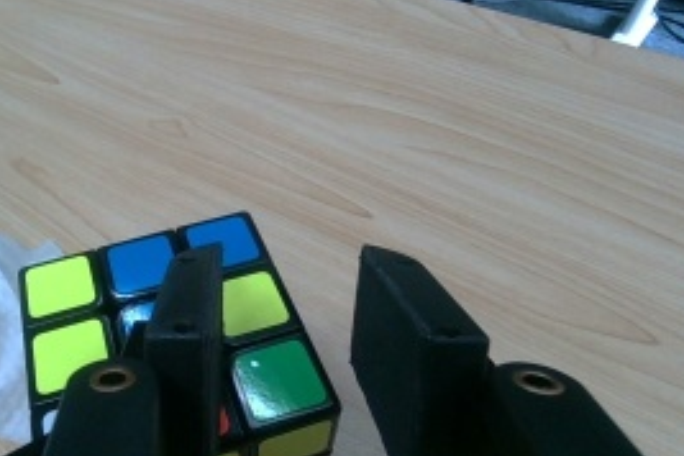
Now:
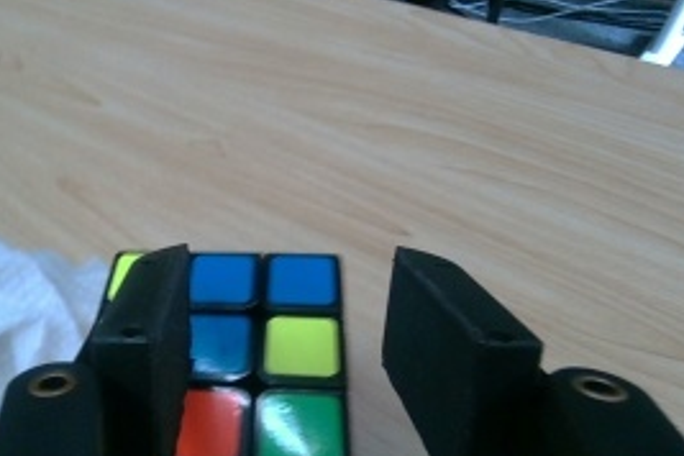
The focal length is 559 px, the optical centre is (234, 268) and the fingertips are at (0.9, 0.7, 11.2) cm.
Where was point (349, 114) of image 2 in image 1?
[314, 93]
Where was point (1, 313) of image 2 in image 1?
out of view
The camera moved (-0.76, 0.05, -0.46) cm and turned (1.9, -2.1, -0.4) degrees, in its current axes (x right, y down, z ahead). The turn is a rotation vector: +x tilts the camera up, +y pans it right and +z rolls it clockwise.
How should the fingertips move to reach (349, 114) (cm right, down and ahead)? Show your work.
In image 1: (314, 93)
Lens distortion: small
Without the rotation = (314, 93) rotated by (-1.9, 2.1, 0.4) degrees = (335, 113)
Parallax in x = 335 - 349 = -14 px
Pixels from centre = 335 - 234 = 101 px
Depth = (focal length × move right - pixels from centre × move ahead) / parallax = (559 × (-0.76) - 101 × (-0.46)) / (-14) = (-424.84 - (-46.46)) / (-14) = -378.38 / (-14) = 27.0 cm
Right of the camera = (x - centre x) × depth / focal length = (349 - 234) × 27.0 / 559 = 5.6 cm
Down from the camera = (y - centre y) × depth / focal length = (114 - 268) × 27.0 / 559 = -7.4 cm
Offset = (right, down, depth) - fingertips = (5.6, -7.4, 27.0) - (0.9, 0.7, 11.2) = (4.7, -8.1, 15.8) cm
If I closed now, would that point be between the fingertips? no
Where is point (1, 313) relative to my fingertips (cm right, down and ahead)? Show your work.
In image 1: out of view, so can't triangulate
Estimated depth ≈ 16.1 cm
Right of the camera = (x - centre x) × depth / focal length = (1 - 234) × 16.1 / 559 = -6.7 cm
Down from the camera = (y - centre y) × depth / focal length = (313 - 268) × 16.1 / 559 = 1.3 cm
Offset = (right, down, depth) - fingertips = (-6.7, 1.3, 16.1) - (0.9, 0.7, 11.2) = (-7.6, 0.6, 4.9) cm
If I closed now, would that point be between the fingertips? no
